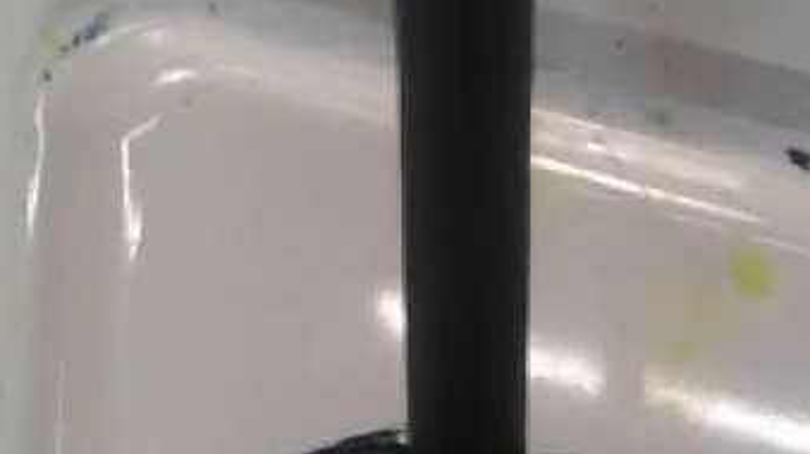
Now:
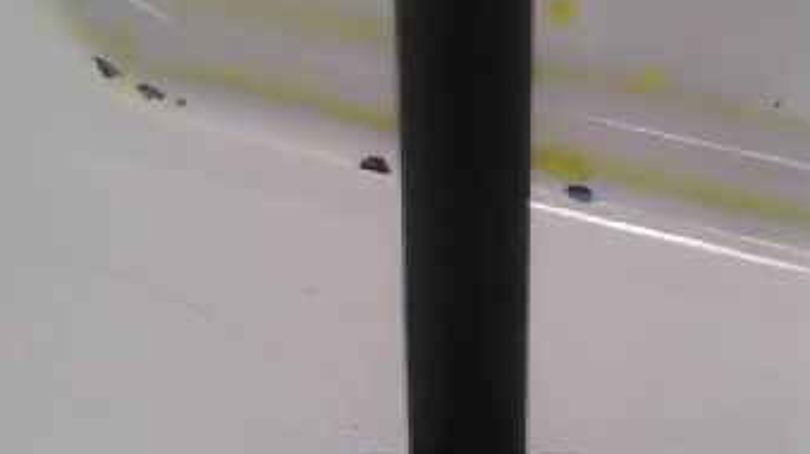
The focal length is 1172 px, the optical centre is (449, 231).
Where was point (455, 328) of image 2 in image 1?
moved
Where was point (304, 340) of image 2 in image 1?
out of view
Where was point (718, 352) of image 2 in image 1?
out of view
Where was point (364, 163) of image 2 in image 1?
out of view
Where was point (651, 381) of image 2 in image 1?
out of view
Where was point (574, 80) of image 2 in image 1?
out of view
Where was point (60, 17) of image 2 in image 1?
out of view
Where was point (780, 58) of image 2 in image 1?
out of view
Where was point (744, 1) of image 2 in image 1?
out of view
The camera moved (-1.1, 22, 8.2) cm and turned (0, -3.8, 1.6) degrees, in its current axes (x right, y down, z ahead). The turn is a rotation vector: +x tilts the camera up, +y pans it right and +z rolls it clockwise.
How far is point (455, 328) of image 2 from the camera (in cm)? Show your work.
In image 1: it moved, so can't triangulate
Estimated depth ≈ 10.4 cm
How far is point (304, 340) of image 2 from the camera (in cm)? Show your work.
In image 1: out of view, so can't triangulate
Estimated depth ≈ 23.2 cm
